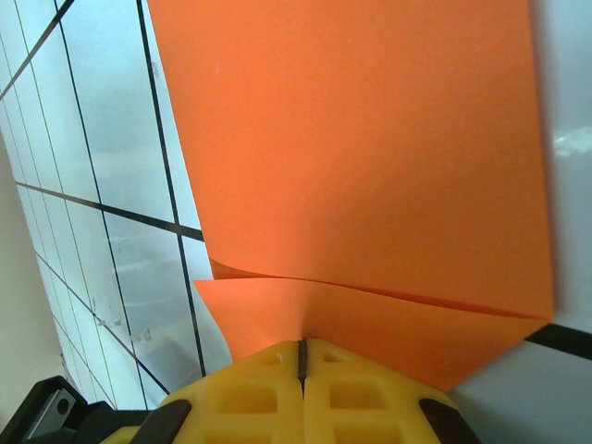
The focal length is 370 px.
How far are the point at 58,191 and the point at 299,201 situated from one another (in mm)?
285

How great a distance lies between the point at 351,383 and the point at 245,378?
21 mm

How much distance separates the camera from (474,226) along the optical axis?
0.06m

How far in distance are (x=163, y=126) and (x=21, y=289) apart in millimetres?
569

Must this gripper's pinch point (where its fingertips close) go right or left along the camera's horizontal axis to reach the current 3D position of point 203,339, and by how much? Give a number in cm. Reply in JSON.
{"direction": "left", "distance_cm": 3.9}

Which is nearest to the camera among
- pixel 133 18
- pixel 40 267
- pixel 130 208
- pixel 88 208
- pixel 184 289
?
pixel 133 18

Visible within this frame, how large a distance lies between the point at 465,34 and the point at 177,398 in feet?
0.25

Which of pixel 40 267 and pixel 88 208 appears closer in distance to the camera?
pixel 88 208

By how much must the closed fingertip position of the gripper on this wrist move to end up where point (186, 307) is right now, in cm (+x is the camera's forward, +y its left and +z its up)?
(5.8, 4.7, 0.1)

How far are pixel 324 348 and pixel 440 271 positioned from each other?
3.5 cm

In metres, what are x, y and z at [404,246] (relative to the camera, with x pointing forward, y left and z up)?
(0.066, -0.020, -0.004)

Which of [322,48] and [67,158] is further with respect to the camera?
[67,158]

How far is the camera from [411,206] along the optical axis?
6.3 centimetres

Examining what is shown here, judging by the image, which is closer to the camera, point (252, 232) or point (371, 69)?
point (371, 69)

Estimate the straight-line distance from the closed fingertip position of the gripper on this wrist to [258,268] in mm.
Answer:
27

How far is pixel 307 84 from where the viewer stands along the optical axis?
74 mm

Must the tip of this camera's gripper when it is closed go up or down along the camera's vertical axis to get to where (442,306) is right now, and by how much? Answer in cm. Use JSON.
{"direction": "up", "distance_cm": 2.0}

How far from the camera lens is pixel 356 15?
0.06 meters

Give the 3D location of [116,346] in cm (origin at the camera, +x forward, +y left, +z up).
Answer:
(27.2, 13.5, -9.0)

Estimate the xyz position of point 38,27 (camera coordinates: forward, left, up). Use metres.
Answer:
(0.221, 0.157, 0.121)

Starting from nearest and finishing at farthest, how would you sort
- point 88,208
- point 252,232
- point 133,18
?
point 252,232, point 133,18, point 88,208

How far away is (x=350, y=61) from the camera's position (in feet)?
0.22

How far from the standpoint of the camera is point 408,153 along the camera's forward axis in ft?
0.20

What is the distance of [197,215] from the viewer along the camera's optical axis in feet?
0.40

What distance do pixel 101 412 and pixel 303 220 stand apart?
11.1 centimetres

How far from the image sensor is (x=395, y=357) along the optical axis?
0.07 m

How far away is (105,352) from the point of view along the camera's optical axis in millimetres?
309
